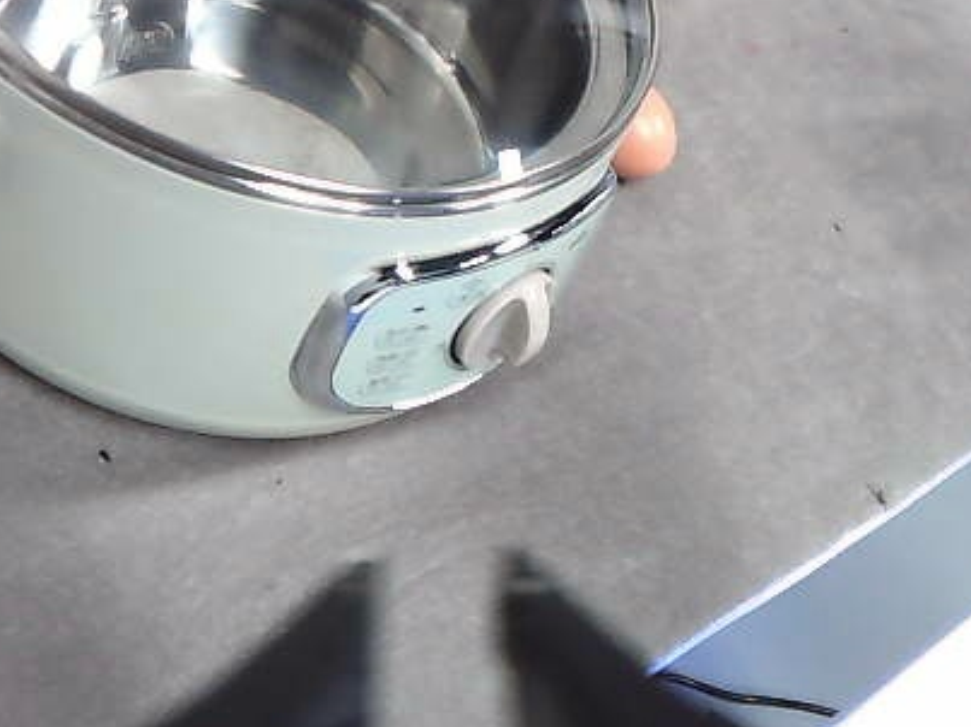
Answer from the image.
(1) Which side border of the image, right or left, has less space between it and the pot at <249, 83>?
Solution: left
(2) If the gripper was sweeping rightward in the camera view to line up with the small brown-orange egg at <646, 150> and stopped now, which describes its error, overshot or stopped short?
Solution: stopped short
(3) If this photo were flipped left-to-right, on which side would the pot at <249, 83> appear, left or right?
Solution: right
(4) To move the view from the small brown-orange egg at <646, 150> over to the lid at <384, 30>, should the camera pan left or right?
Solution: left
